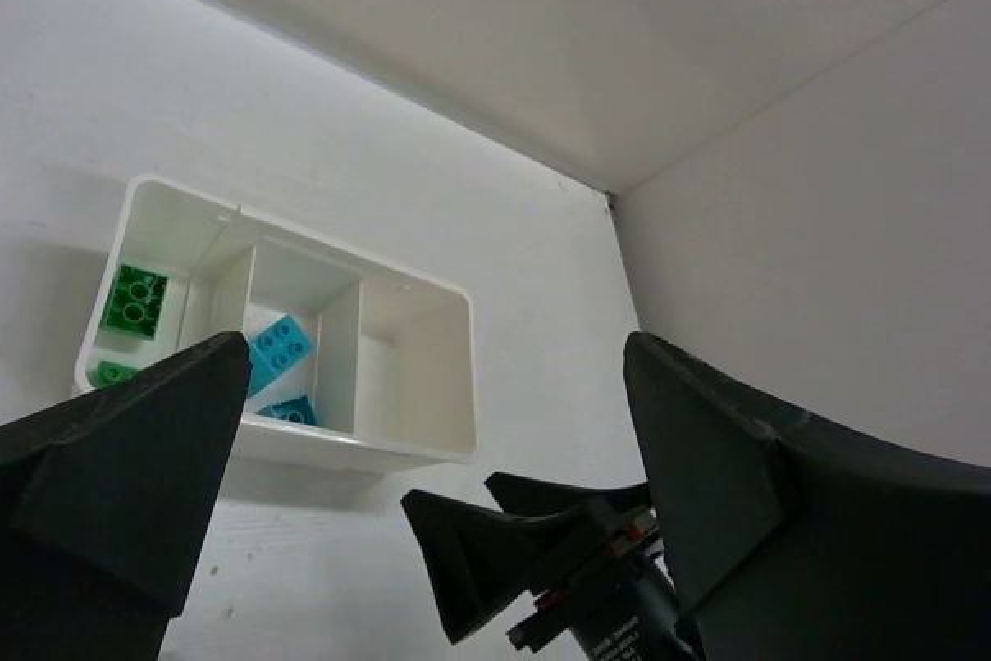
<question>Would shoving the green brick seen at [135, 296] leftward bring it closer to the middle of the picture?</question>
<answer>no</answer>
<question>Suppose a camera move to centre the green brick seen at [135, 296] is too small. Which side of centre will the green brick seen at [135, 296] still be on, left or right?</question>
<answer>left</answer>
